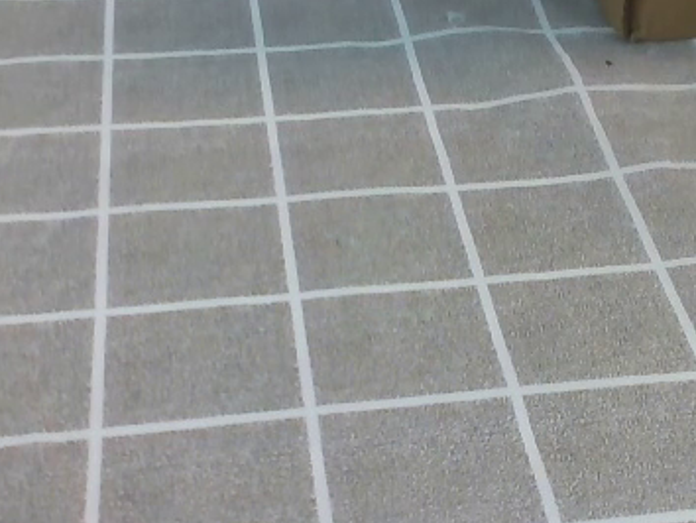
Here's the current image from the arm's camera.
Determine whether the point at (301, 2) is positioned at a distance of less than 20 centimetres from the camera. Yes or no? No.
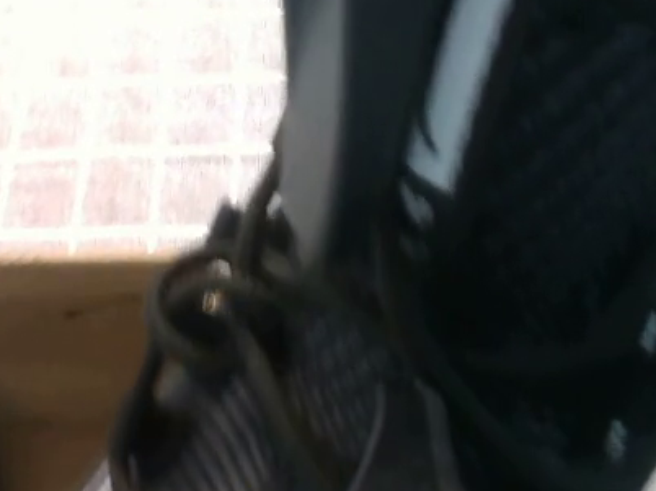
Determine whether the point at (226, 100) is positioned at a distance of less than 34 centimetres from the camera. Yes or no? No.
